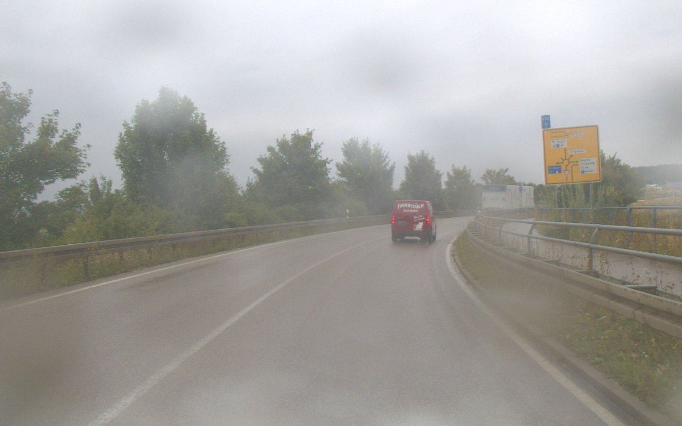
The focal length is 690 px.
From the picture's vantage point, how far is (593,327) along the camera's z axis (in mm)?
7519

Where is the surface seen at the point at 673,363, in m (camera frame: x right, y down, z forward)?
(2.57, 1.11, 5.35)

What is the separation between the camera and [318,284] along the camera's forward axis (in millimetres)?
14478

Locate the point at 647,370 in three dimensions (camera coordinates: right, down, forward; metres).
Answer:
(2.54, 1.25, 5.73)

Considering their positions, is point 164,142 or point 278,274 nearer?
point 278,274

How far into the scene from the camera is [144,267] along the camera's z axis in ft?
58.9

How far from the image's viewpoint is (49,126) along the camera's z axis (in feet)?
63.7

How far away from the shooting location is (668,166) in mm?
46009

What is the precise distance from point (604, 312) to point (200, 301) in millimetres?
6255

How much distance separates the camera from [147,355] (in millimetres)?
7177

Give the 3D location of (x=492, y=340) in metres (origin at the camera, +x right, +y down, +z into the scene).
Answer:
(1.81, 1.45, 8.27)

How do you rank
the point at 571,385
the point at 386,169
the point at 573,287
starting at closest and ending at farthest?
the point at 571,385
the point at 573,287
the point at 386,169

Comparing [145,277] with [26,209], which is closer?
[145,277]

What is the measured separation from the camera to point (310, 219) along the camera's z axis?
4841 centimetres

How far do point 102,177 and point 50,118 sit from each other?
33.5 ft

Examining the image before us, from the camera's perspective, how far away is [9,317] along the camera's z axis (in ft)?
31.6

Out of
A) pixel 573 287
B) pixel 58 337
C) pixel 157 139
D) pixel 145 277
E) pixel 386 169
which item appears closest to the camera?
pixel 58 337

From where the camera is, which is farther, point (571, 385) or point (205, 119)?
point (205, 119)

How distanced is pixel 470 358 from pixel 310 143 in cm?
4463

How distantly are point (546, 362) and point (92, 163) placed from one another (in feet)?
49.3

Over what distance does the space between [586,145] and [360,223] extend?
55.2 ft

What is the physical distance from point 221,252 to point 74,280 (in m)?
10.3

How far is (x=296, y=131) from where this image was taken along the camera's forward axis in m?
51.9
